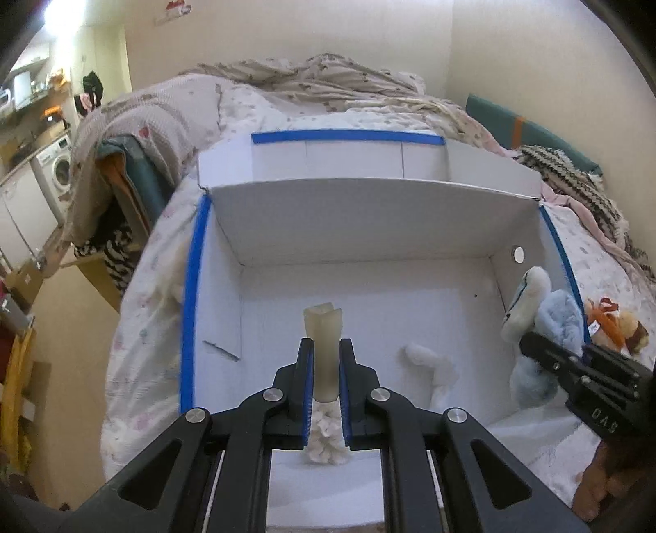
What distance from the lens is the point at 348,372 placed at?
0.094 m

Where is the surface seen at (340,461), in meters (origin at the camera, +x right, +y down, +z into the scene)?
(0.014, 0.168, 0.189)

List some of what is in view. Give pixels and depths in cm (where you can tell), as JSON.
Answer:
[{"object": "toy", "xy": [541, 320], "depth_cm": 12.6}, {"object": "washing machine", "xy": [57, 172]}]

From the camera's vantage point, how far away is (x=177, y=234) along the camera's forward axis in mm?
358

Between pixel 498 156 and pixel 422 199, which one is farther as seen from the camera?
pixel 498 156

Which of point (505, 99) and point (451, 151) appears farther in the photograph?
point (505, 99)

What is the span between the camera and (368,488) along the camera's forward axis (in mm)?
172

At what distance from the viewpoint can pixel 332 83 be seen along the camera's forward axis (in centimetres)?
101.6

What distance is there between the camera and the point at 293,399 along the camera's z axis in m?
0.078

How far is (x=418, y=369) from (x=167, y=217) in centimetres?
44.7

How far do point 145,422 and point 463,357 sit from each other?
0.359 meters

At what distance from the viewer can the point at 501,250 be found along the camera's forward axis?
27.5 centimetres

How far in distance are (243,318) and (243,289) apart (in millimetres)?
33

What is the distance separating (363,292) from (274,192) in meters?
0.146

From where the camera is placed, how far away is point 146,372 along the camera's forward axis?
22.3 cm

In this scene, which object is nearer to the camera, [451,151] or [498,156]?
[498,156]

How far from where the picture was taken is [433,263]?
0.959 feet

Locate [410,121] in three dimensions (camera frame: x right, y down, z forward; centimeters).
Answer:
(31.6, -58.6, 76.6)
